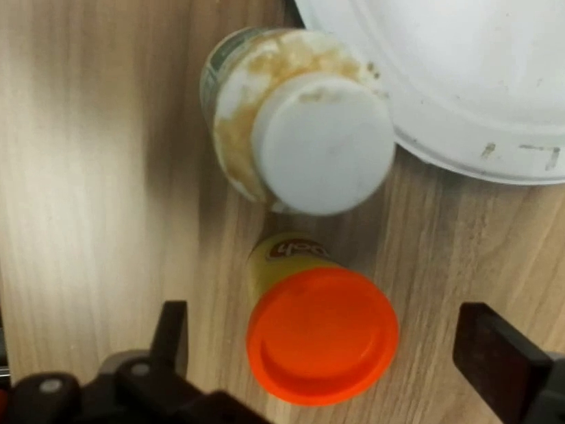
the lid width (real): 5.0 centimeters
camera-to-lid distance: 17.1 centimeters
